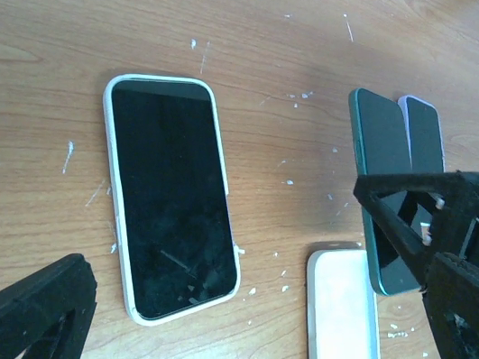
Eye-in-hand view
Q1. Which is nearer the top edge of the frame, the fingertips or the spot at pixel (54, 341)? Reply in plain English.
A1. The fingertips are nearer the top of the frame than the spot at pixel (54, 341).

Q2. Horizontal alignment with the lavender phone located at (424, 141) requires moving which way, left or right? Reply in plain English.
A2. To reach the lavender phone located at (424, 141), the hand has to go right.

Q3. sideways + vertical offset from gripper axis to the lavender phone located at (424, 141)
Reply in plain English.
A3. The alignment correction needed for the lavender phone located at (424, 141) in the gripper frame is 20 centimetres right and 10 centimetres down.

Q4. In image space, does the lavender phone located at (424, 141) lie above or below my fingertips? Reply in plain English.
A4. The lavender phone located at (424, 141) appears above the fingertips in the picture.

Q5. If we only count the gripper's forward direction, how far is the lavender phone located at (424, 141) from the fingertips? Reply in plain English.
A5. Only counting the approach direction, the lavender phone located at (424, 141) is forward of the fingertip plane by 31 centimetres.

